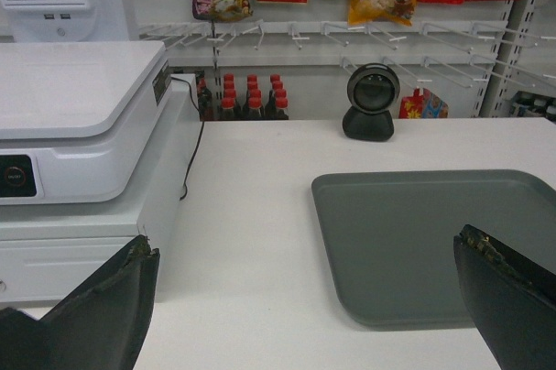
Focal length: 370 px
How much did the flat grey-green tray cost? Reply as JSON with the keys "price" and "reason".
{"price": null, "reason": "The photo doesn't show what the tray cost, so I can't tell."}
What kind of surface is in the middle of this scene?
It is a smooth white counter or tabletop.
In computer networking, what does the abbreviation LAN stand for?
Local area network
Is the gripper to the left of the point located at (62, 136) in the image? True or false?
false
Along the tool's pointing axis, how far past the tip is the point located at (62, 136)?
7.2 inches
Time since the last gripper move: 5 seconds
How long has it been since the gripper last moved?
5 seconds
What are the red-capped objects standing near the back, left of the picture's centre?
Dark bottles
